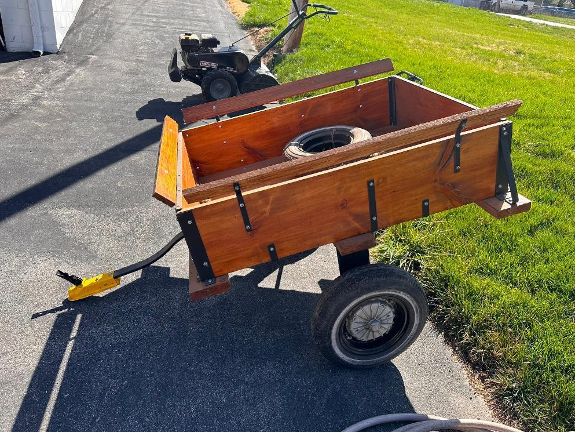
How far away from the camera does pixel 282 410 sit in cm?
252

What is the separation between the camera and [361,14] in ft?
59.0

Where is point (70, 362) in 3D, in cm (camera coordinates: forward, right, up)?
(283, -154, -104)

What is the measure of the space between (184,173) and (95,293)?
1.41 m

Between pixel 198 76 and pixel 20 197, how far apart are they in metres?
4.26

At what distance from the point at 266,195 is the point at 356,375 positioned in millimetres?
1496

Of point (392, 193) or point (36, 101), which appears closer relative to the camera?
point (392, 193)

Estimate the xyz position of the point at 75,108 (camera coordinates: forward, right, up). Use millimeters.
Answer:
(7187, -3823, 1933)

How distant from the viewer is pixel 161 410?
8.27ft

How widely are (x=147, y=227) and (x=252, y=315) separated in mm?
1766

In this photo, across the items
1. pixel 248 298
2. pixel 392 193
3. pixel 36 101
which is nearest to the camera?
pixel 392 193

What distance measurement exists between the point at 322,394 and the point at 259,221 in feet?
4.22

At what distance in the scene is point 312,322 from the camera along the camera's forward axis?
2488mm

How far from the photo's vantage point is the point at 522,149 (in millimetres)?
5654

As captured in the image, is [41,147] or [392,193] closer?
[392,193]

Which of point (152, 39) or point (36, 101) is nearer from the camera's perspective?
point (36, 101)

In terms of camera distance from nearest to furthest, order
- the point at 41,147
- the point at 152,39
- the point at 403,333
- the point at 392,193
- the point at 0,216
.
the point at 392,193 → the point at 403,333 → the point at 0,216 → the point at 41,147 → the point at 152,39

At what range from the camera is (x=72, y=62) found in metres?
9.40

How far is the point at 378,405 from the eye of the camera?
2.55m

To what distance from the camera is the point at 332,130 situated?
11.7ft

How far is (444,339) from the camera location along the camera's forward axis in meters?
3.03

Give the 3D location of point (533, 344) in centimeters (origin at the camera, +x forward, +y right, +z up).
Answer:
(273, 169, -88)

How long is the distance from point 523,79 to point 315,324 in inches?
376
